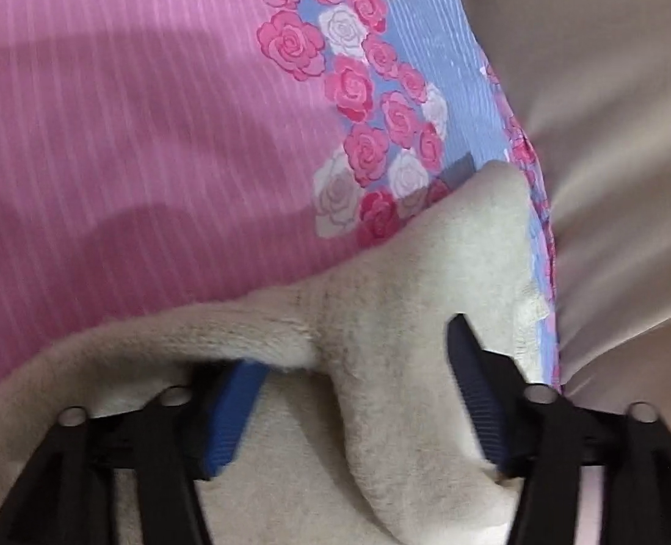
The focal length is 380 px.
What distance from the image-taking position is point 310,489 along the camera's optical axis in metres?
0.102

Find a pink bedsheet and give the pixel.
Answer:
(83, 102)

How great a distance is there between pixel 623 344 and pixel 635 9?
1.501 ft

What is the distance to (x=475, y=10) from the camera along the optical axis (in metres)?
0.349

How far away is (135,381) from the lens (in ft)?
0.293

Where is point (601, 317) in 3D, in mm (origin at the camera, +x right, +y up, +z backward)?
(386, -79, -453)

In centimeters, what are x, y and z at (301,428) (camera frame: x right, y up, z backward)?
(-1.1, -4.9, -11.0)

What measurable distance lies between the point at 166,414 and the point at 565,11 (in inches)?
18.49

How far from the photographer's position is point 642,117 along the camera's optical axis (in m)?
0.293

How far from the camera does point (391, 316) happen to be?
0.362ft

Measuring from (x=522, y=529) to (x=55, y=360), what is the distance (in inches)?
4.07

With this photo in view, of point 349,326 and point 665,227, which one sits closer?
point 349,326

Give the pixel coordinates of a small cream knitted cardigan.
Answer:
(407, 291)

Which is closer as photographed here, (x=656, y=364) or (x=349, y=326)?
(x=349, y=326)

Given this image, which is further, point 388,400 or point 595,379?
point 595,379

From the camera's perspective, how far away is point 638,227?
36.4 cm

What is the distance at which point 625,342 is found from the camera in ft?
1.428

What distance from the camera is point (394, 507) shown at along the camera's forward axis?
9.6 centimetres

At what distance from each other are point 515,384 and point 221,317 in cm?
7.4
